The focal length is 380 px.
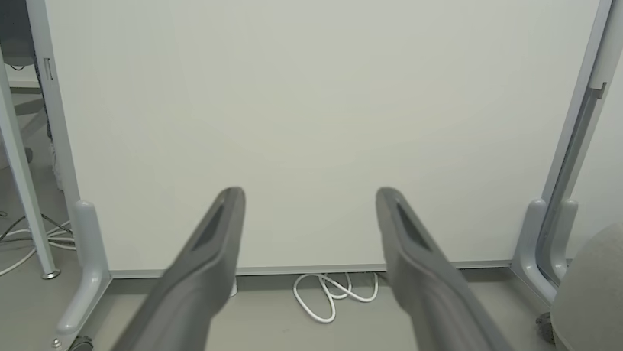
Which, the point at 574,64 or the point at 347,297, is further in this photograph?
the point at 347,297

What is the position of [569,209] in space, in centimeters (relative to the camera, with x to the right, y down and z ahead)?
(59.4, 7.9, 83.6)

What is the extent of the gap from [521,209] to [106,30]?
0.904m

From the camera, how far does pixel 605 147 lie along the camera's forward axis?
30.75 inches

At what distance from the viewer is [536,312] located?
0.835 m

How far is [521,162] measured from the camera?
78.1 cm

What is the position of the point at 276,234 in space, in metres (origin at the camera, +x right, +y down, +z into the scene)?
(-0.073, 0.126, 0.804)

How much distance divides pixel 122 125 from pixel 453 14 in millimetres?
629

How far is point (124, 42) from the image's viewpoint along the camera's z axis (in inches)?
24.80

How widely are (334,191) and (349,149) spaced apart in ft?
0.314

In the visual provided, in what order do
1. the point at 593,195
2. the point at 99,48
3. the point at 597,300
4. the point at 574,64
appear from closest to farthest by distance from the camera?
the point at 597,300 → the point at 99,48 → the point at 574,64 → the point at 593,195

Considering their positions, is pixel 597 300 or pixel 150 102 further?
pixel 150 102

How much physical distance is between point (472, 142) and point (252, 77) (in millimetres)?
456

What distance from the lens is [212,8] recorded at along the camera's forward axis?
61.9cm

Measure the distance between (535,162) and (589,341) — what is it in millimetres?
370

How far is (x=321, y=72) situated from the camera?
0.674 m

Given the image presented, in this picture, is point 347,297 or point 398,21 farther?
point 347,297

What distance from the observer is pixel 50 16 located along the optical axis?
0.605m

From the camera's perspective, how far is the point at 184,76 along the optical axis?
65.9 cm

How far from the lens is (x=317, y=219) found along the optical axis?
797mm

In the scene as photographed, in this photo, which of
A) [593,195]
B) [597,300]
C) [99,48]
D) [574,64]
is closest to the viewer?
[597,300]

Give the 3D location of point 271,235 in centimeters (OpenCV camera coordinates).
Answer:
(-8.5, 12.9, 80.4)

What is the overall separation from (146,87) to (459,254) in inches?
29.62
